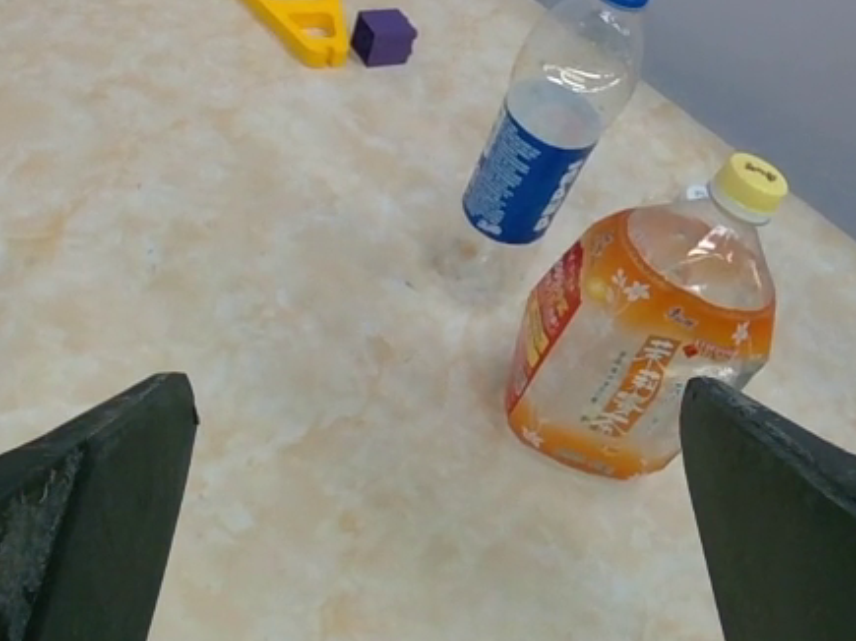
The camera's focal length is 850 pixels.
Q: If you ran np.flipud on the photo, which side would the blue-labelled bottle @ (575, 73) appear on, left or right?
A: right
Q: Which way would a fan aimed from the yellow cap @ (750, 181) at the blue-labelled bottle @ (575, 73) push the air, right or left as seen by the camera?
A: left
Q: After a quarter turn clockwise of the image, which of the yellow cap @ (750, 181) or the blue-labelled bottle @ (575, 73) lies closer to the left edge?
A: the yellow cap
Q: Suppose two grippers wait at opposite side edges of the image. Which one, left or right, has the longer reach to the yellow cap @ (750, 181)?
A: left
